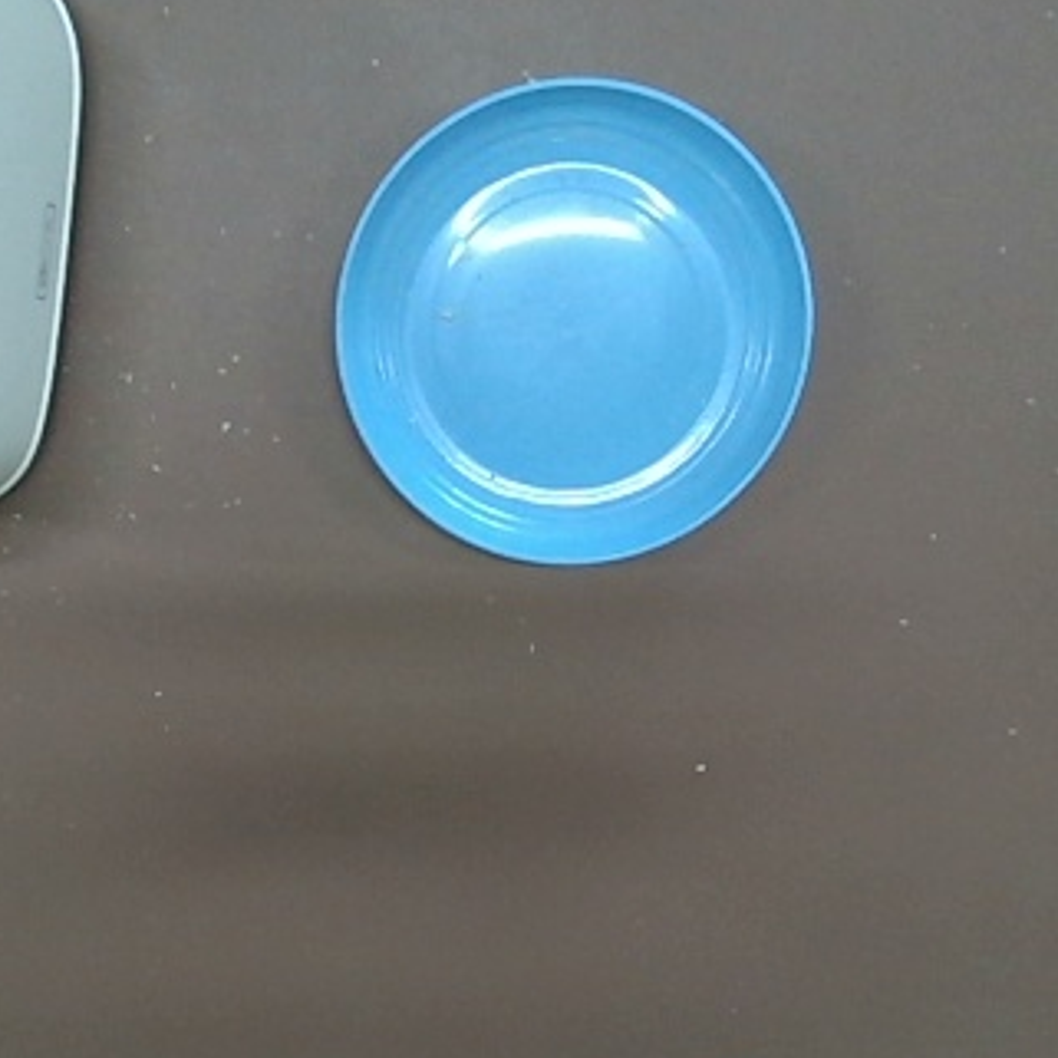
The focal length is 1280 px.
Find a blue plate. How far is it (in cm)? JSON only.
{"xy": [578, 314], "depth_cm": 54.7}
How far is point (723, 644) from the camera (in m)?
0.589
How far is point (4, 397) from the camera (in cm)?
49.1
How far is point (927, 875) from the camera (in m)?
0.616
